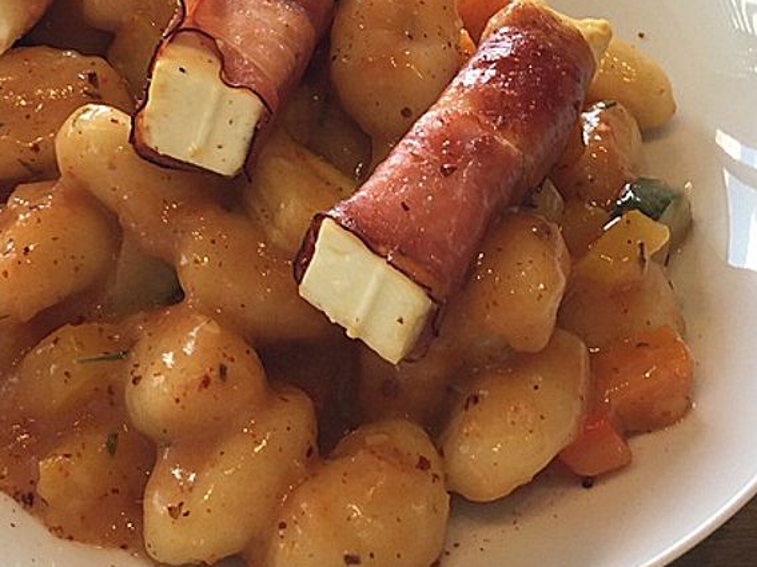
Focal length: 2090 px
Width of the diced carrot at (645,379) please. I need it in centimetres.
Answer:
1.9
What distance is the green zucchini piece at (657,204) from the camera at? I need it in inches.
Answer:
17.3
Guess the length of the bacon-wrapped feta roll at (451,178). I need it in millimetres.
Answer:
71
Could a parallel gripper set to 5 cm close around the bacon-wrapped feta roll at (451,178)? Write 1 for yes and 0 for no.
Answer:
1
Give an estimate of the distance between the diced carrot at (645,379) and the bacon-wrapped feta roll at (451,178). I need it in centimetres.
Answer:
6.2
